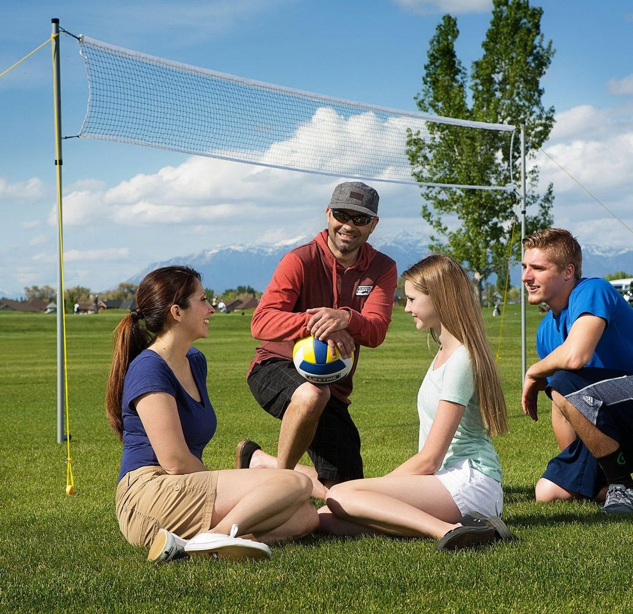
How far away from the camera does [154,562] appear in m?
3.53

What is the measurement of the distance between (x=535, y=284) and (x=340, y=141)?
666 centimetres

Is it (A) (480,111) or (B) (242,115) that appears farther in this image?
(A) (480,111)

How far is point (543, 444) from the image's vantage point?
736 cm

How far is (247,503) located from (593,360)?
8.19 ft

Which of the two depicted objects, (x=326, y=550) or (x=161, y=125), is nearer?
(x=326, y=550)

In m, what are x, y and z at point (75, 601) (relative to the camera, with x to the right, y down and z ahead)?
(-0.96, 1.17, 3.05)

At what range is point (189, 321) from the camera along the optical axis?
3953mm

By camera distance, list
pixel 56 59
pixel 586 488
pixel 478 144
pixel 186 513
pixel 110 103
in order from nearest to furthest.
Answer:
1. pixel 186 513
2. pixel 586 488
3. pixel 56 59
4. pixel 110 103
5. pixel 478 144

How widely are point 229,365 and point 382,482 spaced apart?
15.3 m

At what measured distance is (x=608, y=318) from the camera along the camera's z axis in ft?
14.9

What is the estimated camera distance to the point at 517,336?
1201 inches

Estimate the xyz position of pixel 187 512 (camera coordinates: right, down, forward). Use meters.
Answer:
(-0.62, 0.98, 3.66)

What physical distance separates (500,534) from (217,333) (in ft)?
113

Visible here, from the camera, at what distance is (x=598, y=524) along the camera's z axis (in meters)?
4.24

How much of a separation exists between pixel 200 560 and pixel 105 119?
5.99m

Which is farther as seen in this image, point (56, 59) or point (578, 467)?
point (56, 59)

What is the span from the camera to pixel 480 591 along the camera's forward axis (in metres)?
3.11

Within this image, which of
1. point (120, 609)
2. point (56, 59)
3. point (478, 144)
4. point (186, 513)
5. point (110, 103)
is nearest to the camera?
point (120, 609)

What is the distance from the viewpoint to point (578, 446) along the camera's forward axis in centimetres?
508

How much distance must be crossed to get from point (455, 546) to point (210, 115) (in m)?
7.32

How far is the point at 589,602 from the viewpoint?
9.90 feet

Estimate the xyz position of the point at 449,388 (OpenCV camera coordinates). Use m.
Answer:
(0.68, 0.42, 3.90)
